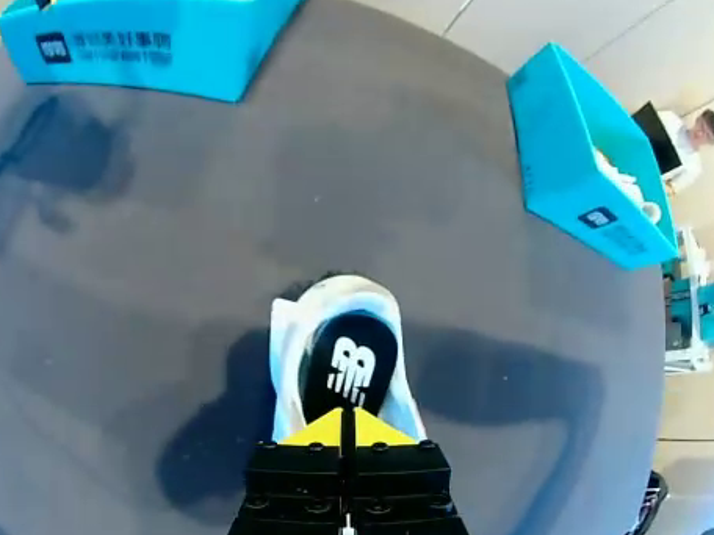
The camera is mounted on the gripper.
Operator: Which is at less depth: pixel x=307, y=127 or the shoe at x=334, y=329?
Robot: the shoe at x=334, y=329
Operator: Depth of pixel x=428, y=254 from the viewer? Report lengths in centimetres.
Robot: 35.7 cm
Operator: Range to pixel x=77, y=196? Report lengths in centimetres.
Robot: 24.1 cm
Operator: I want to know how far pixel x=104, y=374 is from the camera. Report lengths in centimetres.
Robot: 21.8 cm
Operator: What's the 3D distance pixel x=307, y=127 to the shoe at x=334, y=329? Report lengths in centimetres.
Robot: 24.6 cm
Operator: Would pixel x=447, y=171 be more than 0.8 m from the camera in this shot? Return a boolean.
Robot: false
